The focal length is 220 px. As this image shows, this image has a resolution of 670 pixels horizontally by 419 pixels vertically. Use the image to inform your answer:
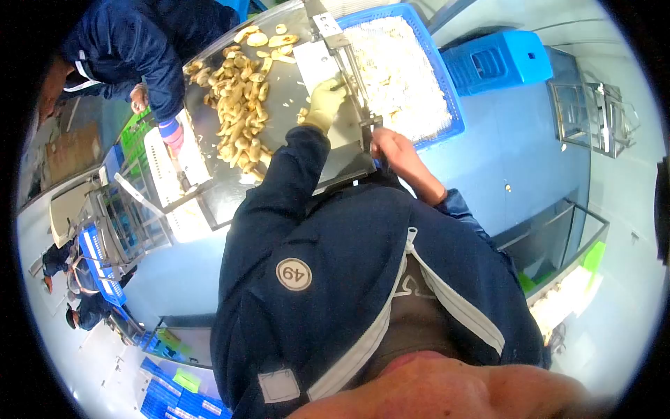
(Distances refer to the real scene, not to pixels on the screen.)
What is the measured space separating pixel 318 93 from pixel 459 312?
18.03 inches

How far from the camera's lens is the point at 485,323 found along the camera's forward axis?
0.122 meters

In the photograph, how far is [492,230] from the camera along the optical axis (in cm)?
143.4

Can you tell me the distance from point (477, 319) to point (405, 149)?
289mm

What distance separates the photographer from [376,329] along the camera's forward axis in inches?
5.20

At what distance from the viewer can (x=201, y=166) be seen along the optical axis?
22.05 inches

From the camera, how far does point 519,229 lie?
4.500 feet

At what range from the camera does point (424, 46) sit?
598 millimetres

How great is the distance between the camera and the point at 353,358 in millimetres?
120

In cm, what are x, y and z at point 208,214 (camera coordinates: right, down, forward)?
(-47.9, 1.2, 62.9)

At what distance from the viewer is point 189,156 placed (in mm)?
539

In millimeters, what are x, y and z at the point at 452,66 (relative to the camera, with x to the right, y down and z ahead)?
(603, -826, 915)

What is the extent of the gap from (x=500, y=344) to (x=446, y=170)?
1419 mm

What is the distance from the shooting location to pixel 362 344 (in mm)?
125

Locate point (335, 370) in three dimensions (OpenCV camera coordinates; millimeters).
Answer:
(-8, 108, 115)
